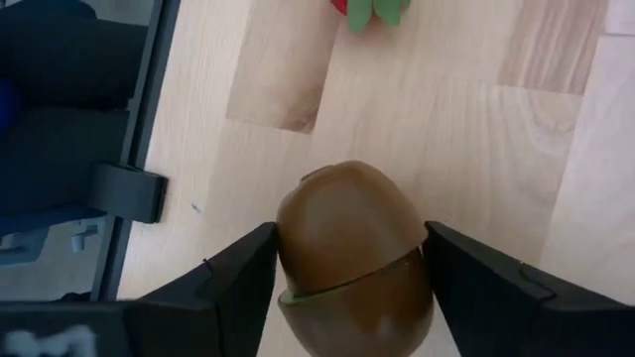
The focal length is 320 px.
distance camera the brown kiwi @ (353,247)
(A) 13 centimeters
(B) 9 centimeters
-> (B) 9 centimeters
Report the depth value at the spot at pixel (274,267).
(A) 10 centimeters
(B) 16 centimeters
(C) 42 centimeters
(D) 26 centimeters
-> (A) 10 centimeters
How far away from the viewer does the spot at pixel (548,47) sit?
(A) 11 centimeters
(B) 24 centimeters
-> (A) 11 centimeters
How far does the camera sit from the spot at pixel (452,259)?
(A) 1 centimeter
(B) 4 centimeters
(C) 8 centimeters
(D) 2 centimeters
-> (C) 8 centimeters
distance from camera to the spot at pixel (609,169)?
(A) 48 centimeters
(B) 11 centimeters
(C) 22 centimeters
-> (B) 11 centimeters
The spot at pixel (261,142) vs the spot at pixel (379,231): is the first one farther from the camera?
(A) Yes
(B) No
-> (A) Yes
How far does the camera sit from the spot at pixel (281,342)?
(A) 14 centimeters
(B) 30 centimeters
(C) 7 centimeters
-> (A) 14 centimeters
